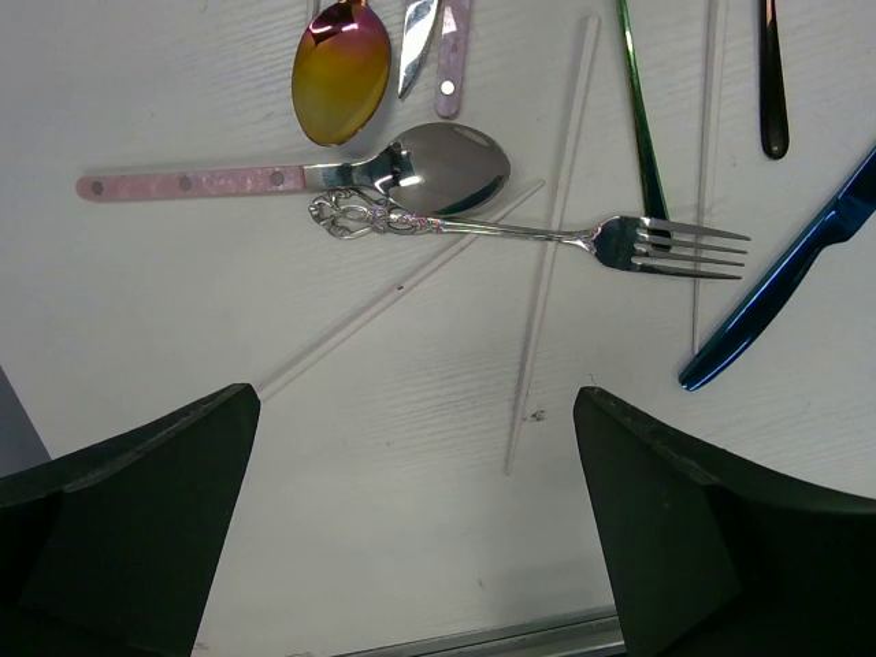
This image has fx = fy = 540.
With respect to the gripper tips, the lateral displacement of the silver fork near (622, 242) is 10 centimeters right.
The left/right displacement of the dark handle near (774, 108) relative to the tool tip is 16 centimeters right.
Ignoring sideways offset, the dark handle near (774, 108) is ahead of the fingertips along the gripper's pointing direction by 15 centimeters.
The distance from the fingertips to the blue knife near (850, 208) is 24 centimeters.
